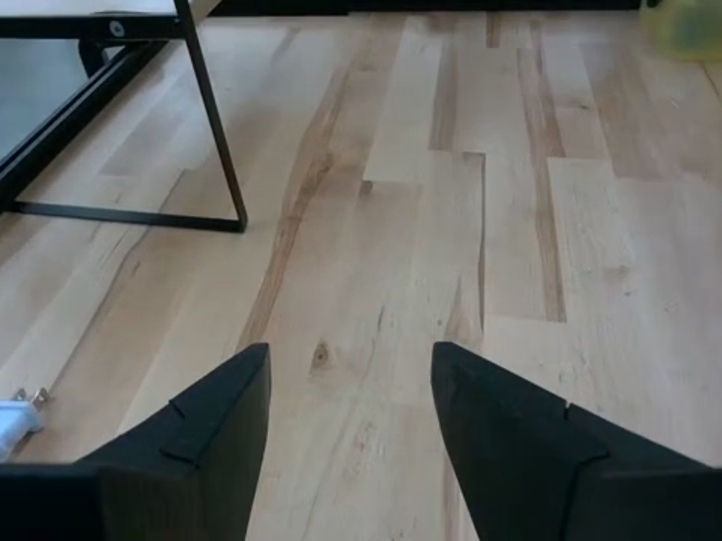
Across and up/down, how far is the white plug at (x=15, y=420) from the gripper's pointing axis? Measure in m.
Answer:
left by 0.153 meters; down by 0.091 meters
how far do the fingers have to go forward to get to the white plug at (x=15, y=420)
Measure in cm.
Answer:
9.9 centimeters
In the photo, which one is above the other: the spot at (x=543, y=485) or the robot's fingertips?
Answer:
the robot's fingertips
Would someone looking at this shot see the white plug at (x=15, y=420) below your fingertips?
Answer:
yes
